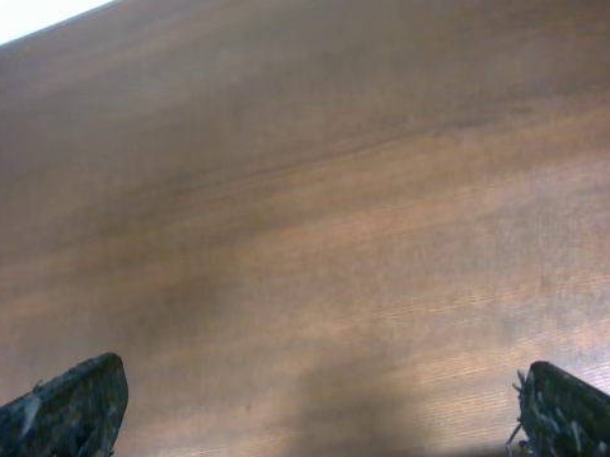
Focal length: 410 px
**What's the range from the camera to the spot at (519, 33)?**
452 mm

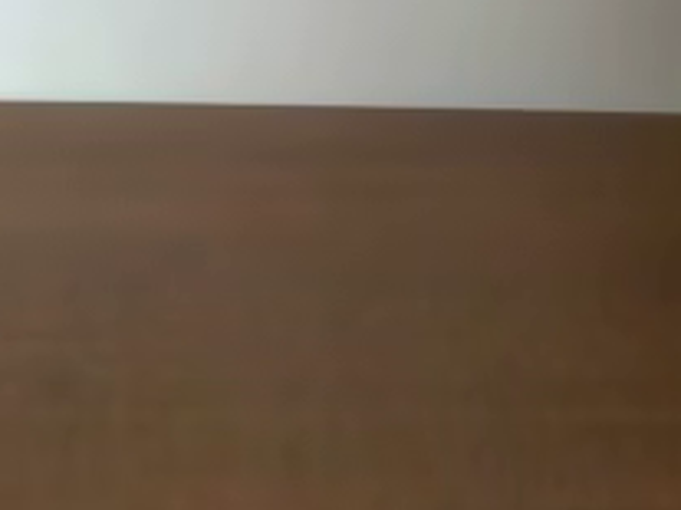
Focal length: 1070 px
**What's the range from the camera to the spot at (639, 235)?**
539 mm

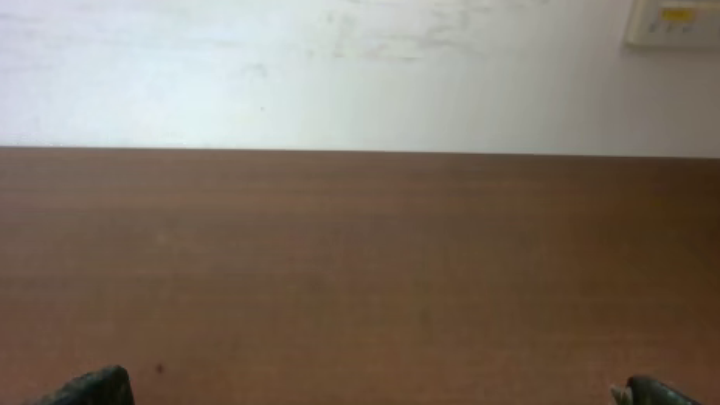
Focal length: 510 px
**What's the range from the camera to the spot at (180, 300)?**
376 mm

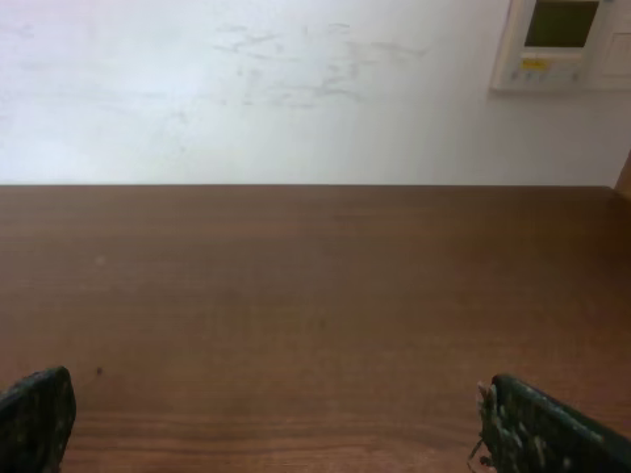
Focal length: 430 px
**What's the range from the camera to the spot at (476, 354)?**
352 mm

